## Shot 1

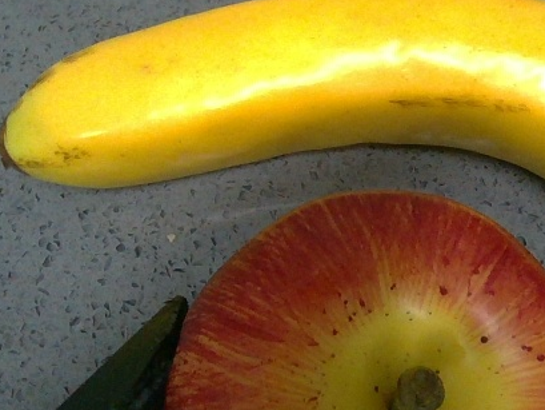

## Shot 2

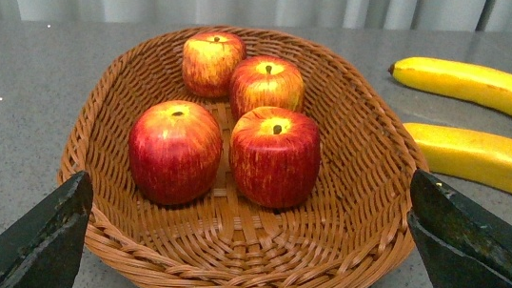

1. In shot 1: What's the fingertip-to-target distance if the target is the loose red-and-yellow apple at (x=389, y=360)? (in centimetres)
Around 3.3 cm to the loose red-and-yellow apple at (x=389, y=360).
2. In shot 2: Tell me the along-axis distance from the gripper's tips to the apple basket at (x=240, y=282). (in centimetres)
Estimated 2.6 cm.
